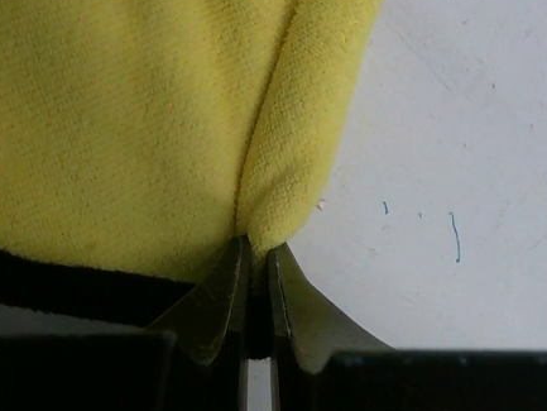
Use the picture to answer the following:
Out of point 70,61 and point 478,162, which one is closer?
point 70,61

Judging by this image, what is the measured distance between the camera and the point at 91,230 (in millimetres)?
138

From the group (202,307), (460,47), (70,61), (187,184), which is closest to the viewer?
(202,307)

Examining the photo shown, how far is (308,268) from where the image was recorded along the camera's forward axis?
17.9cm

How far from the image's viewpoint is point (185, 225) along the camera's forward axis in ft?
0.49

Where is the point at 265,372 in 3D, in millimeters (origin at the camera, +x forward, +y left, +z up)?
(177, 3, -59)

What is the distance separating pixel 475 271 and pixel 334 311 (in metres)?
0.16

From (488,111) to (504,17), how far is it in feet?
0.14

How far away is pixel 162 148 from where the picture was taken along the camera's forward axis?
0.472 ft

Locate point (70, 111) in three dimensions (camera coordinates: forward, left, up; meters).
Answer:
(0.131, 0.055, 0.025)

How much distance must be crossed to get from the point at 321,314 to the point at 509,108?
17.7 centimetres

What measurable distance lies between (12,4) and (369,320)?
0.16 m

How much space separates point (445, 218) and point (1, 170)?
0.17 meters

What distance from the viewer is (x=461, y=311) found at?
227mm

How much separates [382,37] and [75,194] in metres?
0.12

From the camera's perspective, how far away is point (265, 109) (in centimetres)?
15.8

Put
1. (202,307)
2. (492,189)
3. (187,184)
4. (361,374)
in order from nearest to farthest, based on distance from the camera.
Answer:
1. (361,374)
2. (202,307)
3. (187,184)
4. (492,189)

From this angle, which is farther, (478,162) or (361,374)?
(478,162)

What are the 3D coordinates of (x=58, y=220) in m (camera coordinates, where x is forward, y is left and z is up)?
(0.133, 0.058, -0.004)

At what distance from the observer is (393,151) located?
0.19 m

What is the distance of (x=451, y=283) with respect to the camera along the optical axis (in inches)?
8.70

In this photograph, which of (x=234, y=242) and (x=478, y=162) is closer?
(x=234, y=242)

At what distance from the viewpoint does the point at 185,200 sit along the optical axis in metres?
0.15
